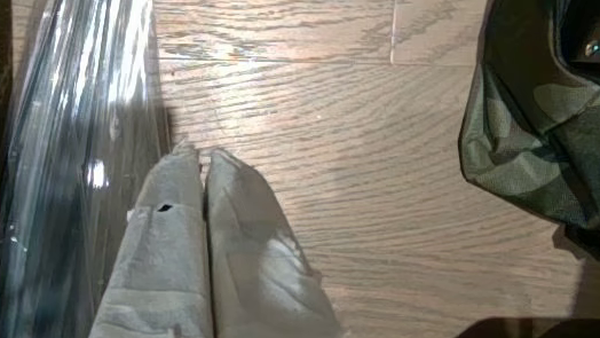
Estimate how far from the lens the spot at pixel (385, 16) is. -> 54.3 centimetres or so.
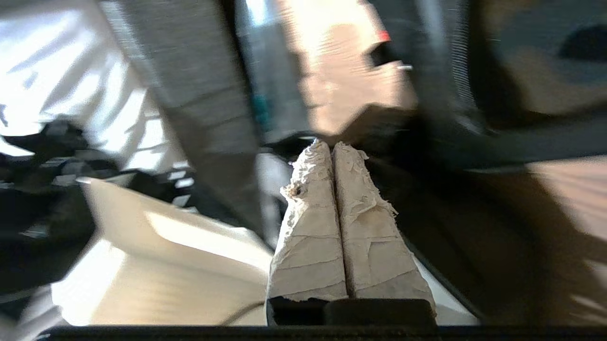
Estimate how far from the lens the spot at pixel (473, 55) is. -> 19.8 centimetres or so.
